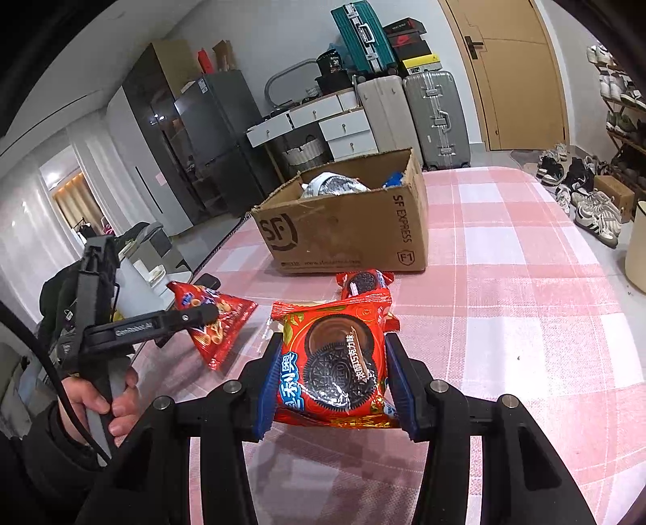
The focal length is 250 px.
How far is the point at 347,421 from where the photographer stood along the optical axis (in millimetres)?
90

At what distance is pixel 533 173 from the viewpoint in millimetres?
1337

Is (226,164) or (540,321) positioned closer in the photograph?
(540,321)

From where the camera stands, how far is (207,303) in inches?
9.74

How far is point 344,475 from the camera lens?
0.156 meters

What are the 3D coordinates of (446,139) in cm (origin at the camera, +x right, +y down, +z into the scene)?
(88.2, -109.3, 157.7)

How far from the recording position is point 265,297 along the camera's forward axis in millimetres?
385

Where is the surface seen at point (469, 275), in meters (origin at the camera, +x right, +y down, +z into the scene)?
(0.165, -0.004, 0.271)

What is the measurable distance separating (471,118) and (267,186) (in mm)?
2344

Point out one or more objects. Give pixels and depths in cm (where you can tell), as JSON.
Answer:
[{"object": "red Oreo pack", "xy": [331, 360], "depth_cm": 10.1}, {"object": "smaller Oreo pack", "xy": [363, 283]}, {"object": "open SF cardboard box", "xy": [343, 230], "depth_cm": 29.7}]

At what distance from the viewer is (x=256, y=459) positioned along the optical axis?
0.611 ft

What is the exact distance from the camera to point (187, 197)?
9.912 ft

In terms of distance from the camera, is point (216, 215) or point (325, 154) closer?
point (325, 154)

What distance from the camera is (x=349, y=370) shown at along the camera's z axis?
97mm

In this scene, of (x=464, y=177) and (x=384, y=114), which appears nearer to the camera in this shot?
(x=464, y=177)

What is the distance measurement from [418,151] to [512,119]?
1245mm

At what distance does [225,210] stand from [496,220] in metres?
3.384

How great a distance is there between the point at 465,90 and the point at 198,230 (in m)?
3.963
